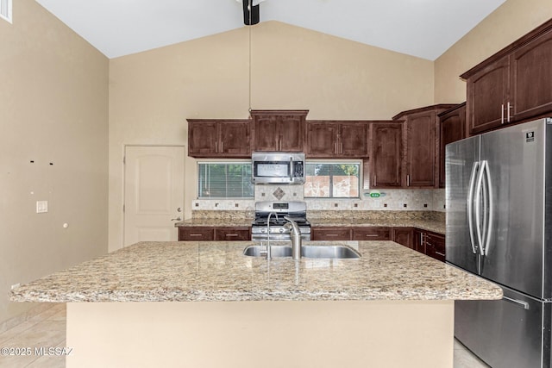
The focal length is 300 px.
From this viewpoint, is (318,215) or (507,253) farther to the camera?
(318,215)

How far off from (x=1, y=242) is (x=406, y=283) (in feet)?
11.1

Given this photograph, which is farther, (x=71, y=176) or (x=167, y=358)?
(x=71, y=176)

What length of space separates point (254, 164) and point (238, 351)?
112 inches

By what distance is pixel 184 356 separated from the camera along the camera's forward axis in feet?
4.60

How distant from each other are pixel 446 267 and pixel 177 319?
133 cm

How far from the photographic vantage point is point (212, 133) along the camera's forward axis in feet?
13.6

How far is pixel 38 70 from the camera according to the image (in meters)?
3.19

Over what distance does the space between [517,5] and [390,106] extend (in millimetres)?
1809

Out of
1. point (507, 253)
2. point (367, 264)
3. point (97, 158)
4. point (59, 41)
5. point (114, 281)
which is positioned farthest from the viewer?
point (97, 158)

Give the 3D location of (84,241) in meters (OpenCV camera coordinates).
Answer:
(-2.52, 0.76, 3.97)

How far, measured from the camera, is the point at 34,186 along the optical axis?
10.2 feet

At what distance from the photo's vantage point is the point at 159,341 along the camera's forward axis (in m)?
1.40

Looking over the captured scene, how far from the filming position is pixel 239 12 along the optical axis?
413cm

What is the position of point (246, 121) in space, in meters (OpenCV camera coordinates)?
(-0.41, -0.85, 4.12)

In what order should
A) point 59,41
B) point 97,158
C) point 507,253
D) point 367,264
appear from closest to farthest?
point 367,264 → point 507,253 → point 59,41 → point 97,158

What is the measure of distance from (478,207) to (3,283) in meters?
4.11

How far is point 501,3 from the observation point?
10.3 feet

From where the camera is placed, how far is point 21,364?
2293mm

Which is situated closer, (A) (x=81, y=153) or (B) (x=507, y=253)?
(B) (x=507, y=253)

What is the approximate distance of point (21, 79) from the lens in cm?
298

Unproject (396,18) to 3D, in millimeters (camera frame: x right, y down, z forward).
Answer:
(1498, -2062, 3770)

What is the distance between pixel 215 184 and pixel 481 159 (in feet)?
11.0
